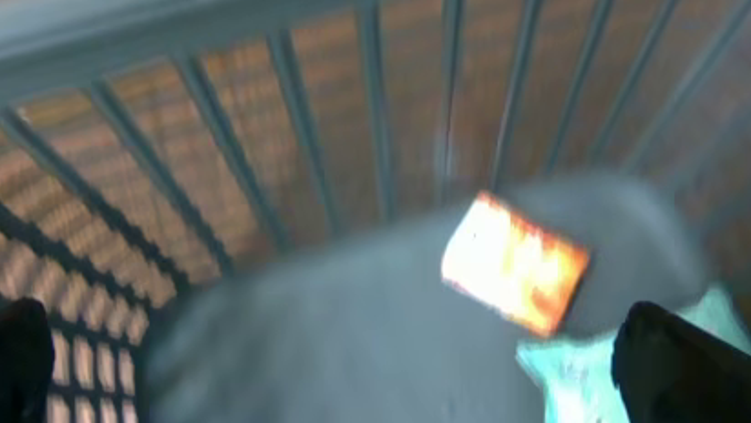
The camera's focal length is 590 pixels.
Gripper's leading side when heading for the orange-and-white packet at (513, 263), camera view: right or left?
=> right
If the image were mistakenly rotated 180 degrees, which side of centre would the basket at (181, 143) land on, left or right?
=> right
